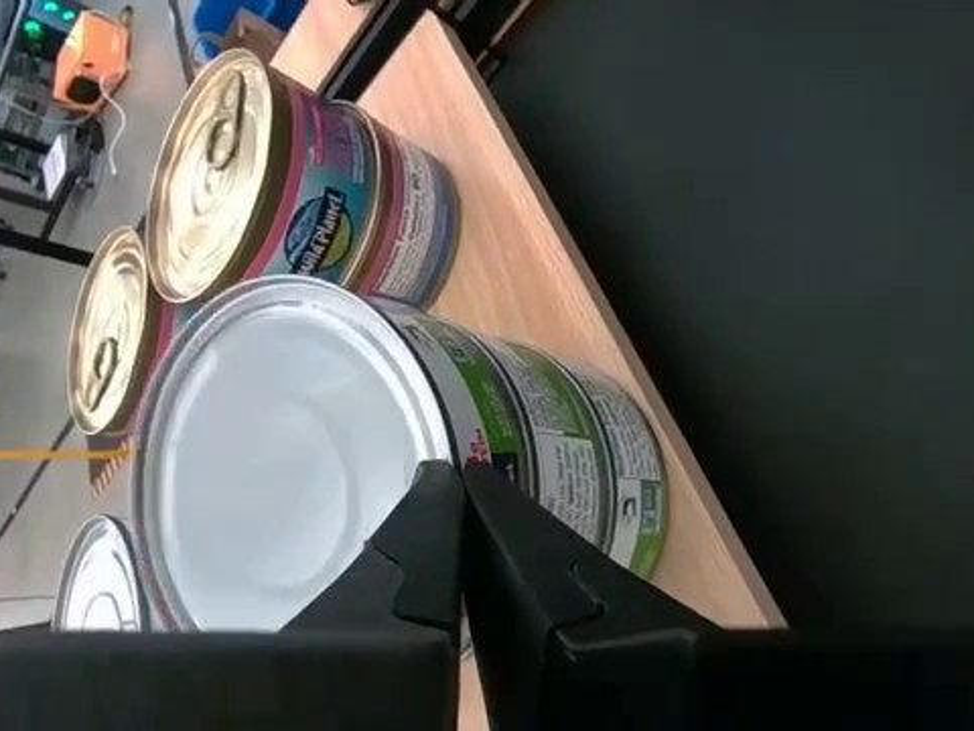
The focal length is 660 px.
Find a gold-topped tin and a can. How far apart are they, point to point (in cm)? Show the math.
Gold-topped tin: pixel (226, 151), depth ~ 21.6 cm
Can: pixel (116, 307), depth ~ 26.7 cm
Offset across the image ~ 7.5 cm
Depth offset = 26.7 - 21.6 = 5.1 cm
Total distance = sqrt(offset across the image**2 + depth offset**2) = sqrt(7.5**2 + 5.1**2) = 9.1 cm
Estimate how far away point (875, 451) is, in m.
0.18
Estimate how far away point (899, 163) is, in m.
0.18
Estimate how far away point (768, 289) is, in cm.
20.5
